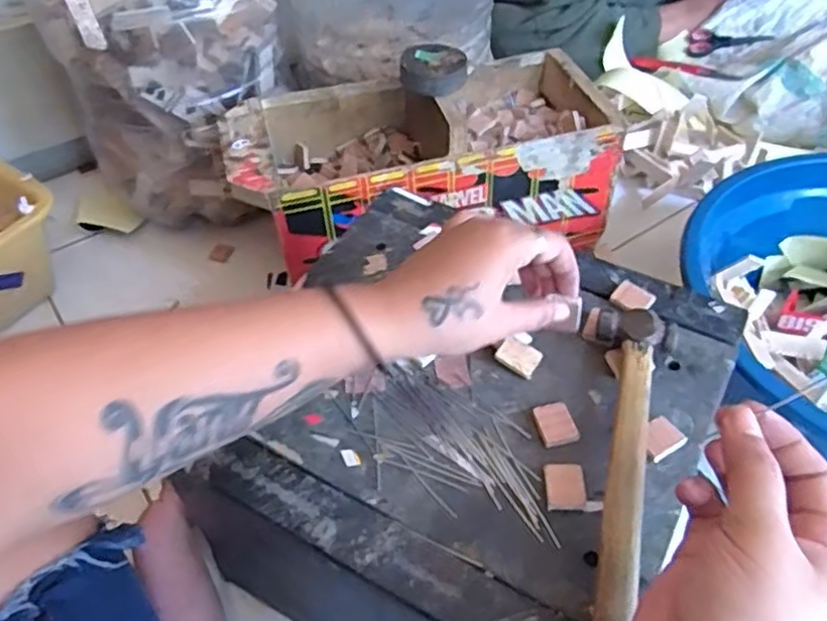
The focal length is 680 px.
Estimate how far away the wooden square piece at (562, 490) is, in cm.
36.6
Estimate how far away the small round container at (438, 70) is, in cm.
63.1
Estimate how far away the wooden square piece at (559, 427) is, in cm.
39.0
